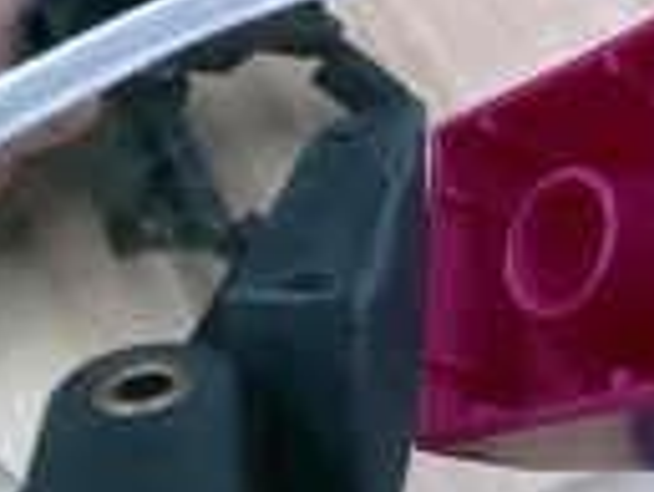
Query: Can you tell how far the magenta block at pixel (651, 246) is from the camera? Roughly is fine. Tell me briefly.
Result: It's 9cm away.
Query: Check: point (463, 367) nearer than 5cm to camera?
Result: No.
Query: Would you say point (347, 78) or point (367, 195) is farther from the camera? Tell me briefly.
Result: The farther one is point (347, 78).
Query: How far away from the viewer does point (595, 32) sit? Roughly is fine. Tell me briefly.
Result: Estimated at 46cm.
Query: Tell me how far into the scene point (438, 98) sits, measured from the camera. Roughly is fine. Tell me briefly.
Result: The camera is 45cm from point (438, 98).
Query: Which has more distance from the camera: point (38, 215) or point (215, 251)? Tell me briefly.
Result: I'd go with point (38, 215).
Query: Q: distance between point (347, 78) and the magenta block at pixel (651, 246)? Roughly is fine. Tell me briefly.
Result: Straight line: 34cm.
